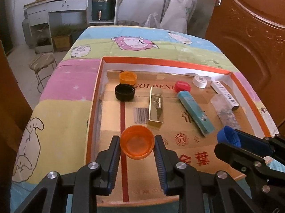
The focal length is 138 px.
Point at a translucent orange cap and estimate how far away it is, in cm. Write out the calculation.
Pixel: (137, 141)
Edge pixels: (137, 124), (137, 160)
Apparent size = 160 - 124 = 36 px
Physical size: about 3.1 cm
Distance = focal length * physical size / apparent size = 138 * 3.1 / 36 = 11.9 cm
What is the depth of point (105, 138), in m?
0.162
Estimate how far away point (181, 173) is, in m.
0.072
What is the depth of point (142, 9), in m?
1.568
